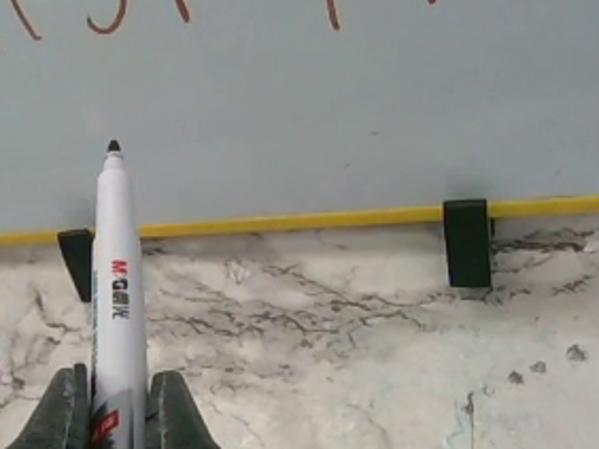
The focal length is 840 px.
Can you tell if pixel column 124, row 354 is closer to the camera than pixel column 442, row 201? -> Yes.
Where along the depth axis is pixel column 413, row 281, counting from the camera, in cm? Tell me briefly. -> Somewhere near 29.5 centimetres.
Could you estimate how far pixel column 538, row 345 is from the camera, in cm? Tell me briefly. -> Roughly 27.4 centimetres.
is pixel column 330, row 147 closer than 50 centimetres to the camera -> Yes.
